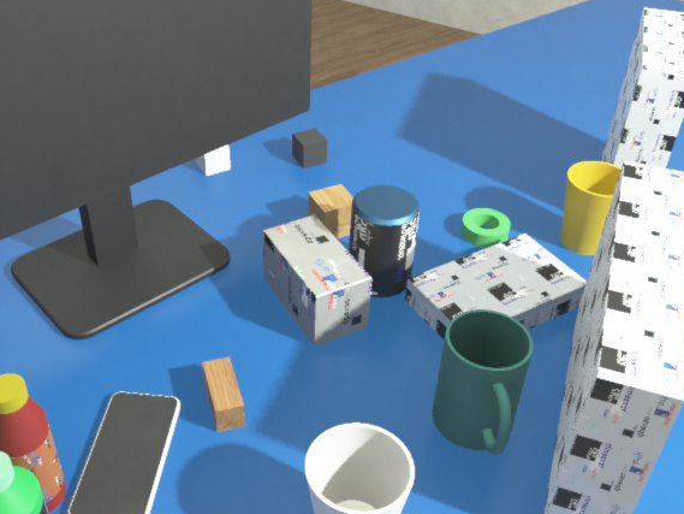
Could you estimate how much farther the box at 498,285 is from the camera than the cup at 358,484?
Seen from the camera, the box at 498,285 lies further off than the cup at 358,484 by about 0.194 m.
Which sits further from the lens, the bottle at 24,435 or pixel 65,271?
Out of pixel 65,271 and the bottle at 24,435, the one further from the camera is pixel 65,271.
Distance from pixel 374,275 to pixel 45,81?
Taking depth into account, pixel 45,81 and pixel 374,275 are 0.399 m apart.
